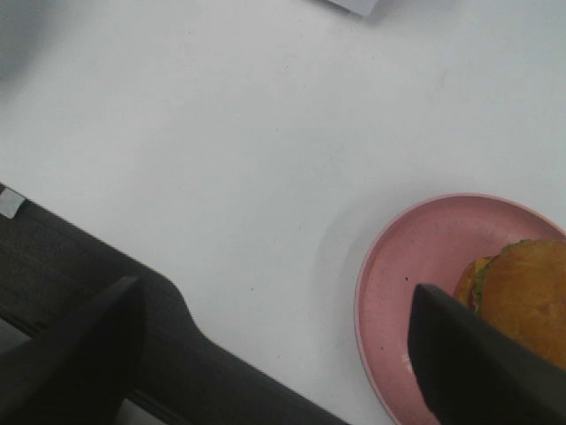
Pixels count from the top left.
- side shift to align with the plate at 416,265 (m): right by 0.116
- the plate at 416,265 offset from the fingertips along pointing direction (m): 0.223
